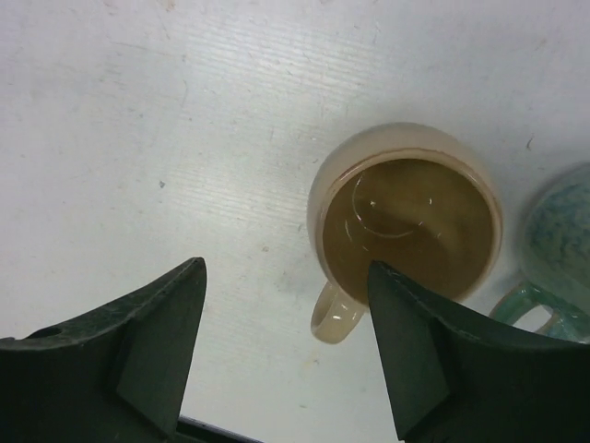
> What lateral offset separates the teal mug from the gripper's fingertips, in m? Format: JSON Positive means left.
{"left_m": -0.140}
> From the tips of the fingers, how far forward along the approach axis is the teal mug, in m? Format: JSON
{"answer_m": 0.028}
